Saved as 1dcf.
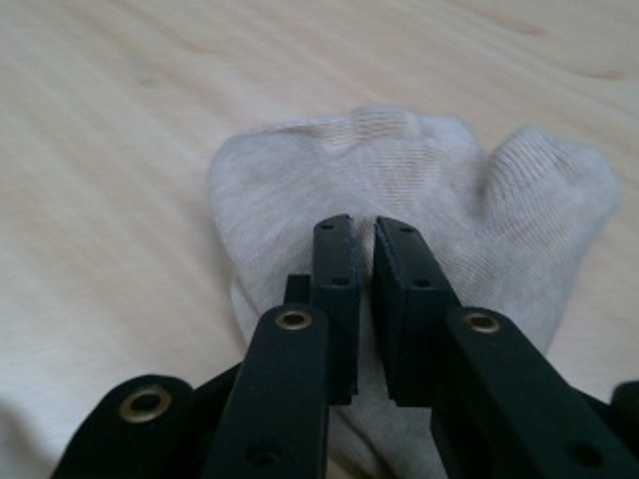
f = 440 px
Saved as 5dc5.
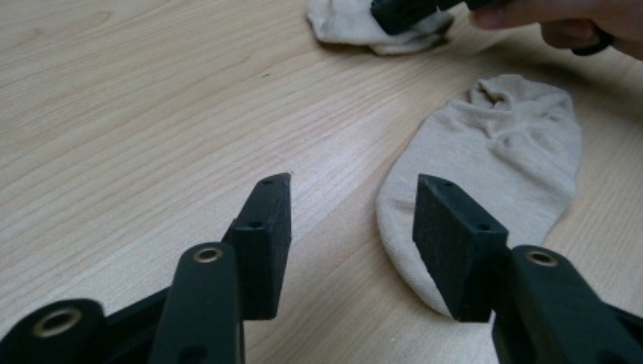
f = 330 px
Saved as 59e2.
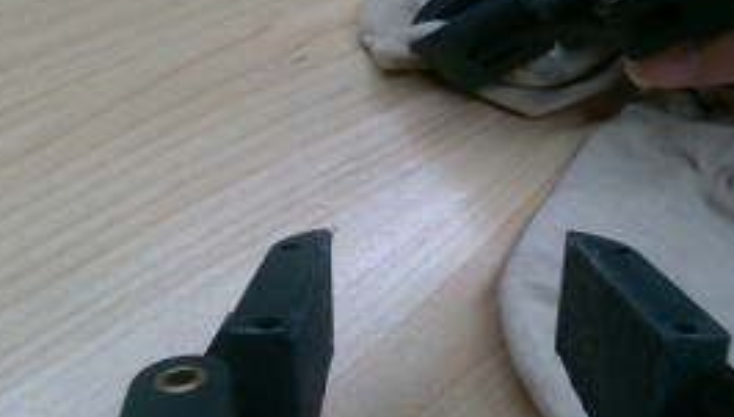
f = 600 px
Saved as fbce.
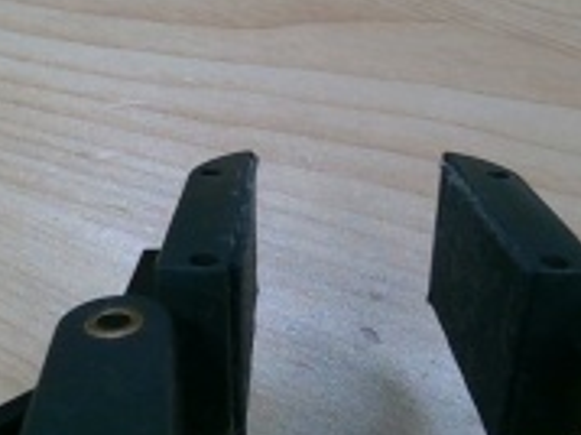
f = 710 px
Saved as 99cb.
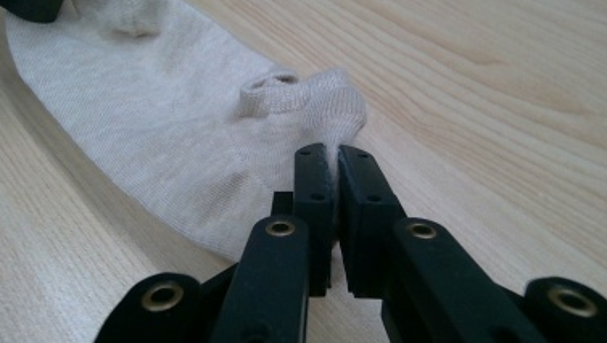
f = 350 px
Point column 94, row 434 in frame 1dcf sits 0.053 m from the camera.
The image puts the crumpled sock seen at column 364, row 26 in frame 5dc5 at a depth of 0.223 m.
